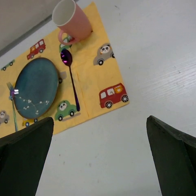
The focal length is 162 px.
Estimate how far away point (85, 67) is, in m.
0.496
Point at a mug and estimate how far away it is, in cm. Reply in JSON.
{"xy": [72, 21], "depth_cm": 42.5}
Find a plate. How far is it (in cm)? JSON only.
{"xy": [36, 87], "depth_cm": 56.9}
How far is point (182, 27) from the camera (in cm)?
38.6
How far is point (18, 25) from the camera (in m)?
0.640
